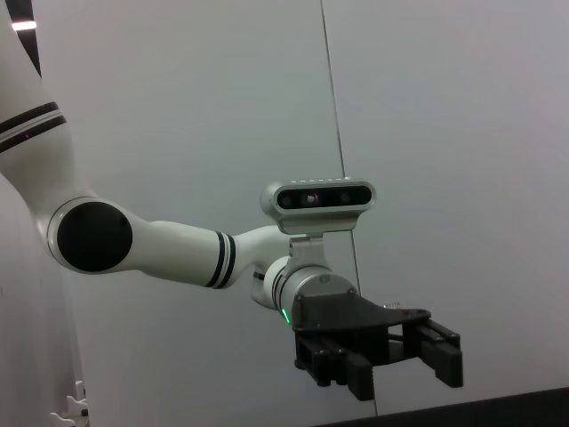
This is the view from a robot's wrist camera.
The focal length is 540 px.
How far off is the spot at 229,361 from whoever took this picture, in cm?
about 73.1 centimetres
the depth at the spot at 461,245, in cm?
about 75.8 centimetres
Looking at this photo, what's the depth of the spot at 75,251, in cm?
about 45.6 centimetres
